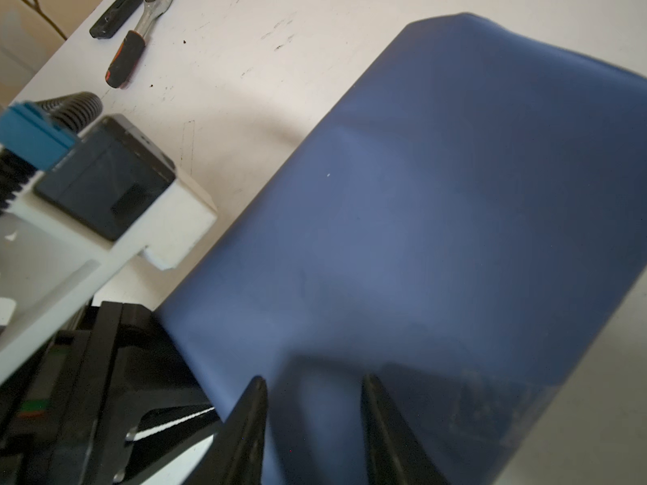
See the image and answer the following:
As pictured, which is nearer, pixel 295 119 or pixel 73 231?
pixel 73 231

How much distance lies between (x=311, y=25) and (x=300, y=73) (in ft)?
0.187

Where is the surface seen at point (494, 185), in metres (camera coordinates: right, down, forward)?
(0.068, -0.022, 0.110)

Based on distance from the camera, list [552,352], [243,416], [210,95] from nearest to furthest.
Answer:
[243,416] → [552,352] → [210,95]

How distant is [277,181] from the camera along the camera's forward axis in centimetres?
13.4

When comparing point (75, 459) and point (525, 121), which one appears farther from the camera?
point (525, 121)

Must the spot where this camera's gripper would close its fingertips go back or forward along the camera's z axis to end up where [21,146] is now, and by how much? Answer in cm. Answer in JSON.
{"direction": "back", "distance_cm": 2.2}

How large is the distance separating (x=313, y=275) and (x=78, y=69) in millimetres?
439

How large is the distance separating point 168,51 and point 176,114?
94 mm

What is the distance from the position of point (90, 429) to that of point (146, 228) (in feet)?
0.202

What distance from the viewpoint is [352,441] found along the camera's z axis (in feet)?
0.308

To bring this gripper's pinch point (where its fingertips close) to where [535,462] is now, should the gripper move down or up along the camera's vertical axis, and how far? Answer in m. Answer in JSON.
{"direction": "down", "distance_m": 0.055}

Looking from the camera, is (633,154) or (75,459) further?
(633,154)

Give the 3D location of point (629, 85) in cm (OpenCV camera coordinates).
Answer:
(12.5, -6.1, 11.3)

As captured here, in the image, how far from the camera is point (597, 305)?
0.315ft

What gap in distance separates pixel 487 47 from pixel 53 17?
0.598m

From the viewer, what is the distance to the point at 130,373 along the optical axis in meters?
0.102

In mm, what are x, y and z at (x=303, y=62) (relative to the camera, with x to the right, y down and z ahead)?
(-19, -159, 250)

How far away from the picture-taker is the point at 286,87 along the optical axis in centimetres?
24.6

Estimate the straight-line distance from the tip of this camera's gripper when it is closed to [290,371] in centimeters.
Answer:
1.3

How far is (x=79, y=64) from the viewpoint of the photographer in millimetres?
334

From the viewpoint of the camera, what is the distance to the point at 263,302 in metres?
0.116

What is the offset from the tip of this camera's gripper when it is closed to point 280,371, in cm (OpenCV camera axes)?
(-1.2, -0.1, 1.1)

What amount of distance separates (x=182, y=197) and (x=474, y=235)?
108 mm

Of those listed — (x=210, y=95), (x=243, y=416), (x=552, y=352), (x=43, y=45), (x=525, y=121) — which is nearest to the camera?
(x=243, y=416)

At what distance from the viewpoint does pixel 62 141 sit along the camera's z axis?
0.253ft

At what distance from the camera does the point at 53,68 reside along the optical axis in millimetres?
346
